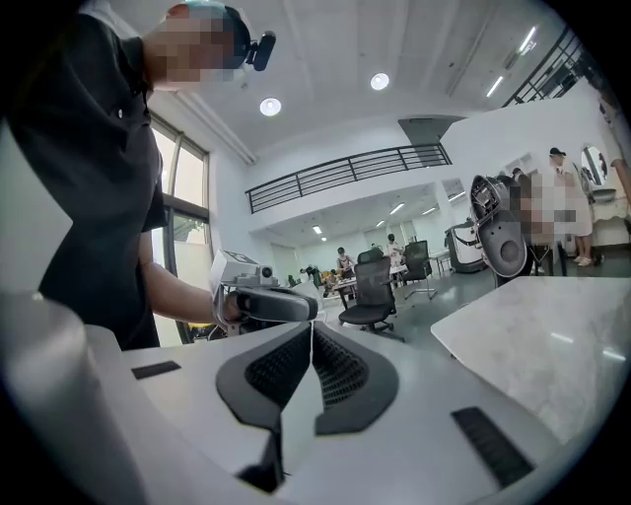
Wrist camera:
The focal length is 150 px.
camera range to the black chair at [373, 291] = 1.76 m.
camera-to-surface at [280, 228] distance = 4.52 m.
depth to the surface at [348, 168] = 3.88 m.
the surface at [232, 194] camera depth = 3.50 m.
